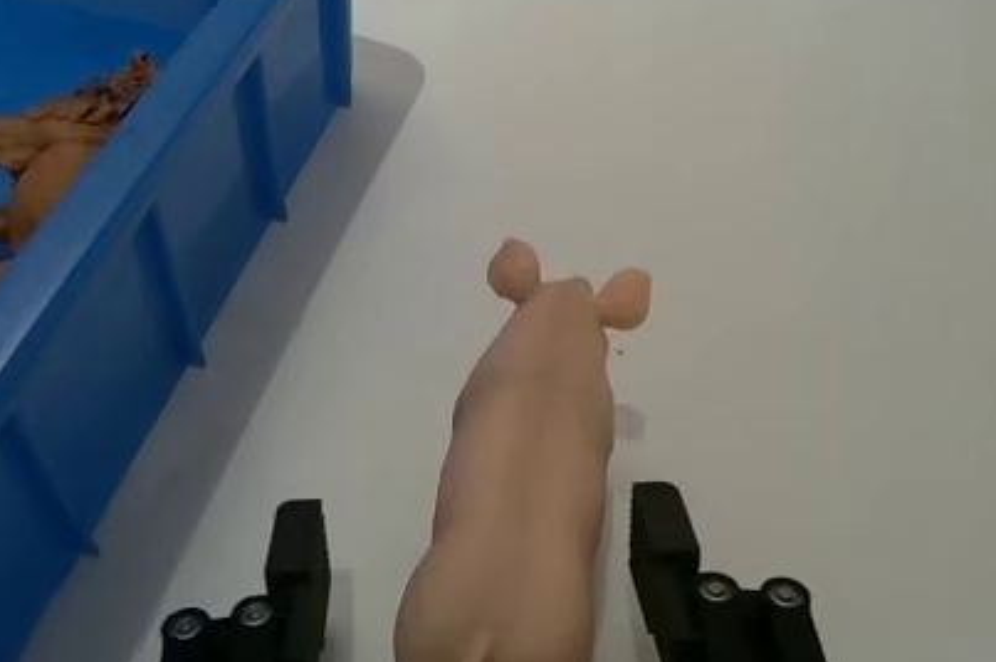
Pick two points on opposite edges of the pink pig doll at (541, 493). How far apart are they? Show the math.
Physical span ≈ 2.6 cm
Opposite edges: (441, 477), (604, 503)
Apparent span = √((604 - 441)² + (503 - 477)²) = 165 px
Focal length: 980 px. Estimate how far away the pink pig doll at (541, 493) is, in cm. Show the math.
Distance from the camera = focal length × physical span / apparent span = 980 × 2.6 / 165 = 15.4 cm
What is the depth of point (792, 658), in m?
0.140
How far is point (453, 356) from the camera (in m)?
0.224
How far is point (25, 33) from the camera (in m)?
0.285
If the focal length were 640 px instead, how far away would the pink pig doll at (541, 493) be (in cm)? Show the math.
Distance from the camera = focal length × physical span / apparent span = 640 × 2.6 / 165 = 10.1 cm
